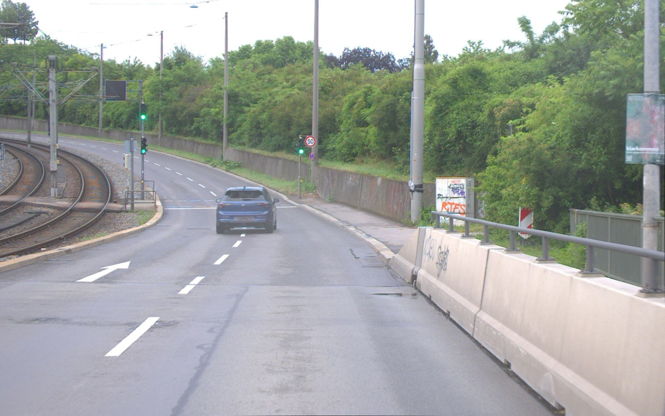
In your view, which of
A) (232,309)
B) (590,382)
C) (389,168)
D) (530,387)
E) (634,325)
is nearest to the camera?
(634,325)

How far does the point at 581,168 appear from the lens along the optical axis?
24220mm

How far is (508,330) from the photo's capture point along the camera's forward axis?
10.5 metres

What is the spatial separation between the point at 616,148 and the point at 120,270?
402 inches

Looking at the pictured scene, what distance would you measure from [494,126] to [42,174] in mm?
44546

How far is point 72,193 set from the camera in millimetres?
61408

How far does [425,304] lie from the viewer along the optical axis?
15426 mm

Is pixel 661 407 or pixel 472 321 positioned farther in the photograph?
pixel 472 321

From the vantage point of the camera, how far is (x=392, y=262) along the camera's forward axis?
76.7 ft

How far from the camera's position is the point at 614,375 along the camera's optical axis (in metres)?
6.97

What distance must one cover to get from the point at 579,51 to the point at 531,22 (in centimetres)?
365

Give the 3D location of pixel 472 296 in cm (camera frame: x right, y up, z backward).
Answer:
(157, -101, -1305)

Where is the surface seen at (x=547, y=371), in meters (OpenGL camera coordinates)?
(1.59, -1.22, -8.70)

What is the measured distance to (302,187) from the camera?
6508 cm

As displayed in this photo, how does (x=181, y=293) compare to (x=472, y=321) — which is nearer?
(x=472, y=321)

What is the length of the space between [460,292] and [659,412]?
798cm

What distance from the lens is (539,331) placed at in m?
9.34

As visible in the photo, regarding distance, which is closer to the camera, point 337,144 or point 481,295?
point 481,295

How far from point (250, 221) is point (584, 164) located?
45.1ft

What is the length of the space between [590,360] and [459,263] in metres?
6.91

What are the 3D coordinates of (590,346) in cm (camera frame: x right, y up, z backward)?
(167, -91, -762)

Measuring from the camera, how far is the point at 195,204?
57111 millimetres

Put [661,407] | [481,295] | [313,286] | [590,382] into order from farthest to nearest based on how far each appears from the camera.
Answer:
[313,286] > [481,295] > [590,382] > [661,407]
